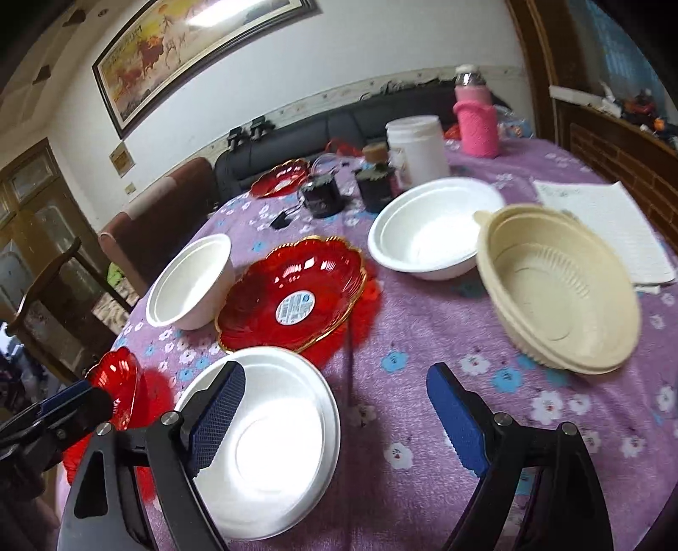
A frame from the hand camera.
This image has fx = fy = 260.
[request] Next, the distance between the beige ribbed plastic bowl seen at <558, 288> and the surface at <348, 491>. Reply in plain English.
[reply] It's about 22.6 centimeters.
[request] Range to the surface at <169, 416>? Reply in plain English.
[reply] Estimated at 6.7 centimeters.
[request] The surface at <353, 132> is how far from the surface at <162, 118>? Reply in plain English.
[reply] approx 154.0 centimeters
